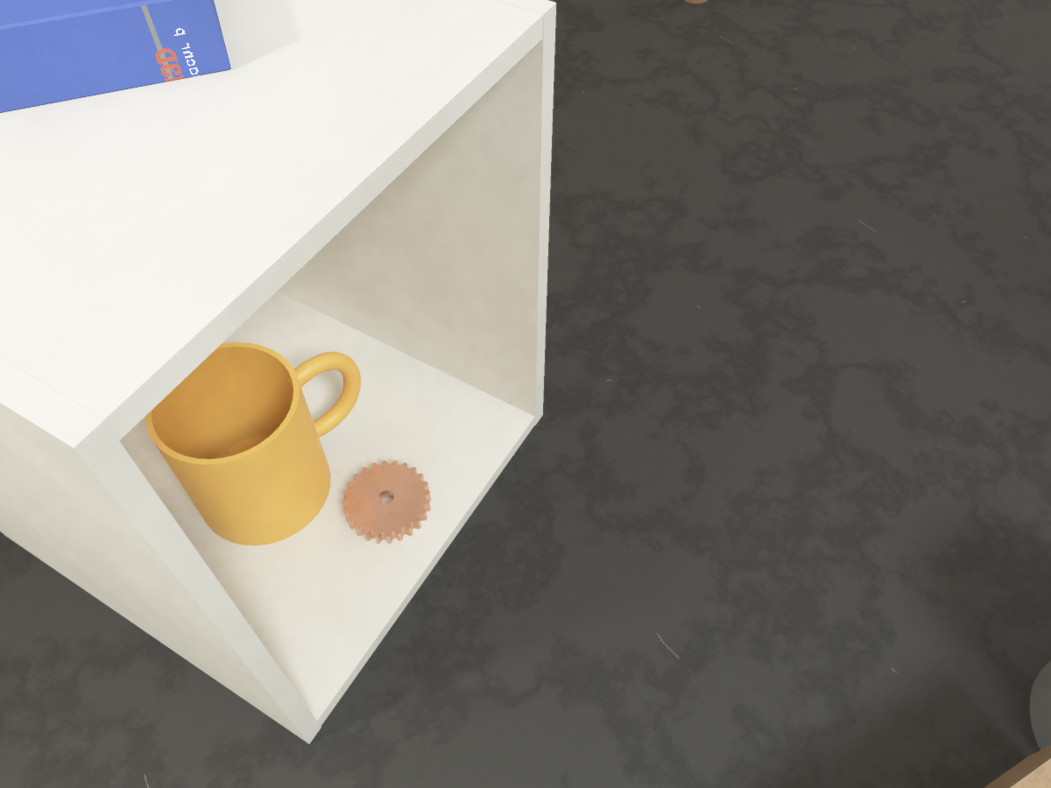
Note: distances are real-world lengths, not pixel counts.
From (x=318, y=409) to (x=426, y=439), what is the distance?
73 mm

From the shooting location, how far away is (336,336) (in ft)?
1.825

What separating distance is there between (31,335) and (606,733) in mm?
318

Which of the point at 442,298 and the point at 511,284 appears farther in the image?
the point at 442,298

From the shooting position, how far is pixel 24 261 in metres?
0.233

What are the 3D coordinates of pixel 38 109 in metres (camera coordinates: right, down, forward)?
(-0.159, -0.093, 0.275)

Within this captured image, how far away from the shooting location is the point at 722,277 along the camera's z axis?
0.602m

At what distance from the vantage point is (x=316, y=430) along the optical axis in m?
0.482

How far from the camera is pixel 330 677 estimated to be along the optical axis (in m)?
0.423

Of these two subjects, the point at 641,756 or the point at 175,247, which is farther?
the point at 641,756

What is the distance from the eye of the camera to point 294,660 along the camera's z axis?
1.404ft

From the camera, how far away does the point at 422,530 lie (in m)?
0.472

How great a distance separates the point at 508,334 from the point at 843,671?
25.1 cm

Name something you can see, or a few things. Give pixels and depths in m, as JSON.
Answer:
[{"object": "mug", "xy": [237, 421], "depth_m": 0.488}]

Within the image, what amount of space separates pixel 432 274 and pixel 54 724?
0.980 feet

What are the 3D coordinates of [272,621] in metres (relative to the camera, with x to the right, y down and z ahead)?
(-0.133, 0.119, 0.440)

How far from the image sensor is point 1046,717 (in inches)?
16.02
